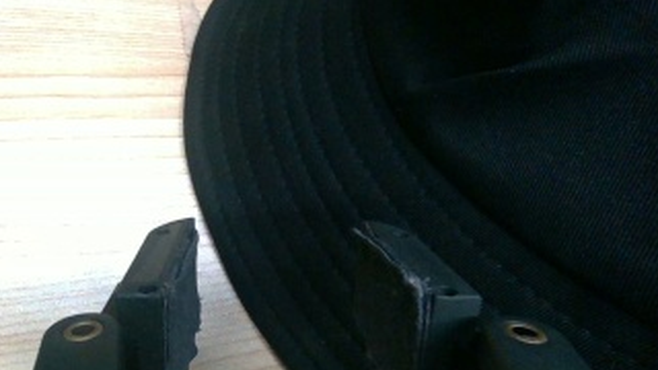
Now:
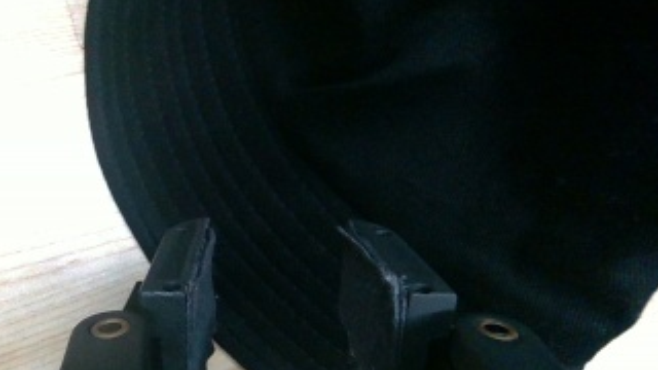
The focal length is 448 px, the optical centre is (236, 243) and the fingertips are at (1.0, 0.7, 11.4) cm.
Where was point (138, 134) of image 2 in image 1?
[235, 133]
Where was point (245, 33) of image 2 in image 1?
[370, 44]
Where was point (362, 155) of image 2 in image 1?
[504, 155]
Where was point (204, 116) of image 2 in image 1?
[312, 117]
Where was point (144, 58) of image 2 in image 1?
[254, 65]
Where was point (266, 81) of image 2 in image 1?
[391, 84]
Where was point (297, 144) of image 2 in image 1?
[420, 145]
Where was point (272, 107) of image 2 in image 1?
[395, 109]
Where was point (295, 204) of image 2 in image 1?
[409, 208]
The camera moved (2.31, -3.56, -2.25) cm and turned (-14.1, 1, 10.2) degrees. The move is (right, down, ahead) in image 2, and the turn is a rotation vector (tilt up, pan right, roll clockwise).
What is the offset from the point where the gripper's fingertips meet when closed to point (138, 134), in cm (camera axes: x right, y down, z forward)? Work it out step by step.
In image 1: (235, 133)
Lens distortion: small
Corrected for the turn = (235, 133) rotated by (14.1, -1, -10.2) degrees = (195, 9)
Disparity in y = 9 - 134 = -125 px
Pixels from centre = 9 - 243 = -234 px
Depth = (focal length · move down - pixels from centre · move ahead) / disparity = (448 · (-3.56) - (-234) · (-2.25)) / (-125) = (-1594.88 - 526.5) / (-125) = -2121.38 / (-125) = 17.0 cm
Right of the camera = (x - centre x) · depth / focal length = (138 - 236) · 17.0 / 448 = -3.7 cm
Down from the camera = (y - centre y) · depth / focal length = (134 - 243) · 17.0 / 448 = -4.1 cm
Offset = (right, down, depth) - fingertips = (-3.7, -4.1, 17.0) - (1.0, 0.7, 11.4) = (-4.7, -4.8, 5.6) cm
If I closed now, would that point be between the fingertips? no
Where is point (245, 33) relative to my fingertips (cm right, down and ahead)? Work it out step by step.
In image 1: (370, 44)
Lens distortion: small
Corrected for the turn = (370, 44) rotated by (14.1, -1, -10.2) degrees = (329, -131)
Disparity in y = -131 - 33 = -164 px
Pixels from centre = -131 - 243 = -374 px
Depth = (focal length · move down - pixels from centre · move ahead) / disparity = (448 · (-3.56) - (-374) · (-2.25)) / (-164) = (-1594.88 - 841.5) / (-164) = -2436.38 / (-164) = 14.9 cm
Right of the camera = (x - centre x) · depth / focal length = (245 - 236) · 14.9 / 448 = 0.3 cm
Down from the camera = (y - centre y) · depth / focal length = (33 - 243) · 14.9 / 448 = -7.0 cm
Offset = (right, down, depth) - fingertips = (0.3, -7.0, 14.9) - (1.0, 0.7, 11.4) = (-0.7, -7.7, 3.5) cm
If I closed now, would that point be between the fingertips? no
